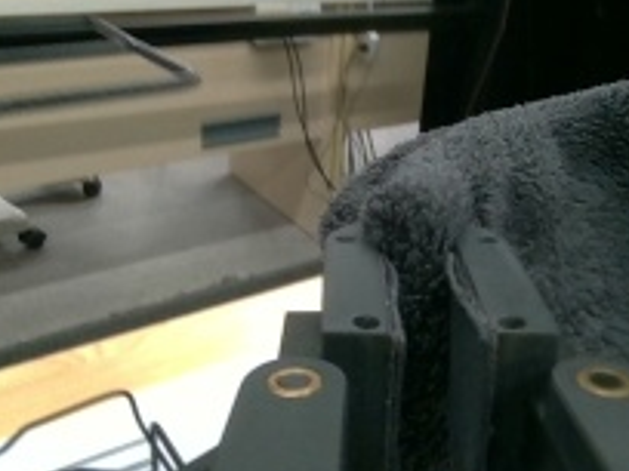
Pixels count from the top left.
Q: I want the one farther from the camera, the surface at 198,275 or the surface at 97,429.
A: the surface at 198,275
Q: Work out how far the surface at 97,429 is from the surface at 177,170.
A: approx. 1.96 m
Q: How far apart are the surface at 103,426 and the surface at 334,41 in real space, point to point?
A: approx. 1.37 m
